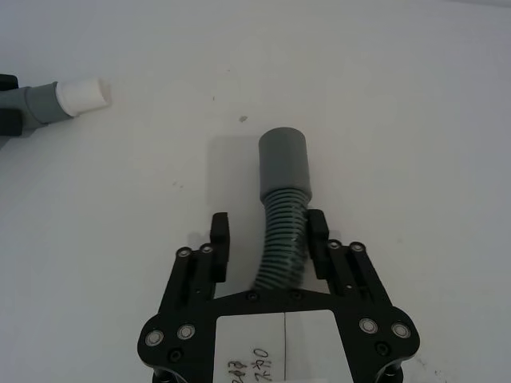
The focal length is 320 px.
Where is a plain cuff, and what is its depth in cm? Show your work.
Position in the image: (283, 163)
Endpoints: (259, 164), (307, 163)
Apparent span = √((307 − 259)² + (164 − 163)²) = 48 px
Real span ≈ 2.7 cm
Depth = focal length × real span ÷ apparent span = 320 × 2.7 ÷ 48 = 18.0 cm
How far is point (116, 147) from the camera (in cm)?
20.6
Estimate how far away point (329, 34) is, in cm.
24.0
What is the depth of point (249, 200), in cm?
18.2
